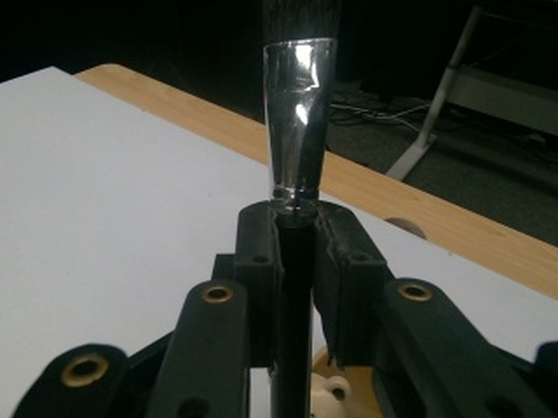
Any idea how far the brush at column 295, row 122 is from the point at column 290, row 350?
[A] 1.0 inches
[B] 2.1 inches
[B] 2.1 inches
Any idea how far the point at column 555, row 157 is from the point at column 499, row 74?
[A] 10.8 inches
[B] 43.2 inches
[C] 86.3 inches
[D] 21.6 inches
[D] 21.6 inches
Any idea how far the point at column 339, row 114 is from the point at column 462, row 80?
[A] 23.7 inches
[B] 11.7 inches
[A] 23.7 inches
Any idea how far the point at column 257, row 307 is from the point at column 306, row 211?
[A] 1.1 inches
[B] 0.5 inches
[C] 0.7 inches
[A] 1.1 inches
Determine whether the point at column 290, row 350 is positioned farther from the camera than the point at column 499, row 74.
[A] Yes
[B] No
[B] No
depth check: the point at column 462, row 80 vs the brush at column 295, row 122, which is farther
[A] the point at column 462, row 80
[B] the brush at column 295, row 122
[A] the point at column 462, row 80
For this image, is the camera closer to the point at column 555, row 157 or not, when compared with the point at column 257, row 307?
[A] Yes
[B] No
[B] No
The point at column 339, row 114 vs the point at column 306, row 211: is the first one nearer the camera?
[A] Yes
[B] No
[B] No
